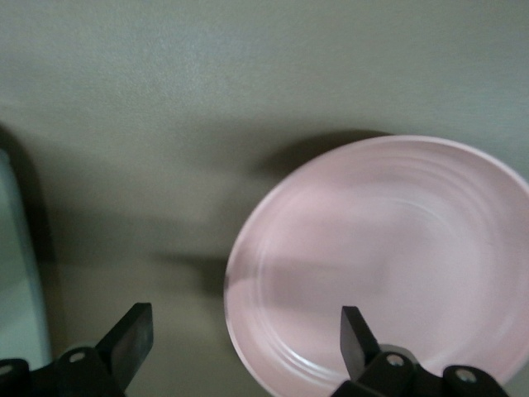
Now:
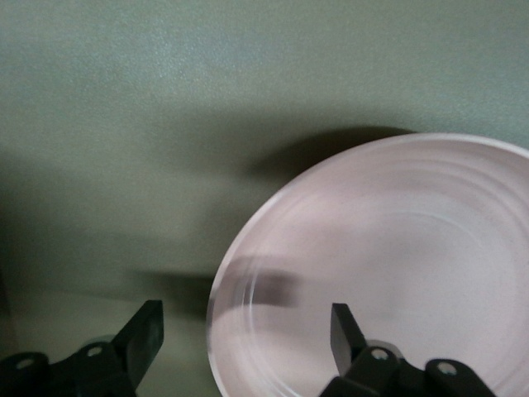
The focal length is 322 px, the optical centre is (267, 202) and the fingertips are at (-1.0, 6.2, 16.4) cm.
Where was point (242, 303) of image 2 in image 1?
[253, 281]
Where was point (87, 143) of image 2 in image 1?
[129, 142]
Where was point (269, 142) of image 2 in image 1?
[276, 141]
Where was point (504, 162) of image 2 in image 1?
[464, 160]
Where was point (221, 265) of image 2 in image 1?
[233, 249]
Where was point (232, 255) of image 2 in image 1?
[241, 240]
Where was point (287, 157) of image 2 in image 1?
[289, 154]
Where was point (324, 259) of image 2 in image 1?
[320, 242]
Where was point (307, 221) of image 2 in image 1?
[305, 209]
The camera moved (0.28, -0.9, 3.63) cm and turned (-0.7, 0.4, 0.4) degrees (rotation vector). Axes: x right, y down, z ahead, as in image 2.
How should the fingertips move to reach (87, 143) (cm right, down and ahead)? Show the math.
Match in image 1: (129, 142)
Lens distortion: small
Corrected for the turn = (129, 142) rotated by (0.7, -0.4, -0.4) degrees = (126, 139)
Parallax in x = 126 − 87 = 39 px
Pixels from centre = 126 − 267 = -141 px
Depth = (focal length × move right − pixels from centre × move ahead) / parallax = (322 × 0.28 − (-141) × 3.63) / 39 = (90.16 − (-511.83)) / 39 = 601.99 / 39 = 15.4 cm
Right of the camera = (x − centre x) × depth / focal length = (87 − 267) × 15.4 / 322 = -8.6 cm
Down from the camera = (y − centre y) × depth / focal length = (143 − 202) × 15.4 / 322 = -2.8 cm
Offset = (right, down, depth) − fingertips = (-8.6, -2.8, 15.4) − (-1.0, 6.2, 16.4) = (-7.6, -9.0, -1.0) cm
Is that point where the fingertips would close? no
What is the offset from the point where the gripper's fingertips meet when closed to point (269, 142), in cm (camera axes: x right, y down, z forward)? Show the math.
Match in image 1: (276, 141)
Lens distortion: small
Corrected for the turn = (276, 141) rotated by (0.7, -0.4, -0.4) degrees = (273, 137)
Parallax in y = 137 − 142 = -5 px, too small to triangulate
Depth by eye ≈ 15.3 cm
Right of the camera = (x − centre x) × depth / focal length = (269 − 267) × 15.3 / 322 = 0.1 cm
Down from the camera = (y − centre y) × depth / focal length = (142 − 202) × 15.3 / 322 = -2.9 cm
Offset = (right, down, depth) − fingertips = (0.1, -2.9, 15.3) − (-1.0, 6.2, 16.4) = (1.1, -9.1, -1.1) cm
Is that point where the fingertips would close? no
